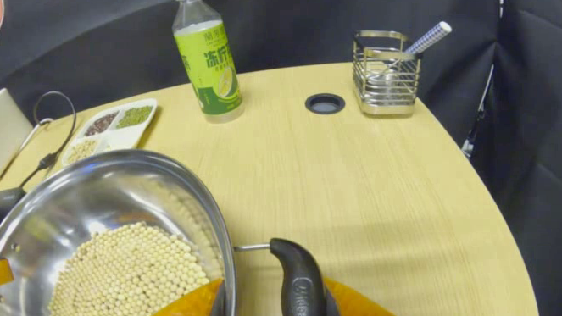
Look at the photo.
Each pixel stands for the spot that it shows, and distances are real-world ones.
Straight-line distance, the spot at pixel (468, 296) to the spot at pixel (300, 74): 44 centimeters.
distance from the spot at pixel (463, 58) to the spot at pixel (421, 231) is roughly 64 centimeters
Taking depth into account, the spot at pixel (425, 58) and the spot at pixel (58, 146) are 85 centimeters apart.
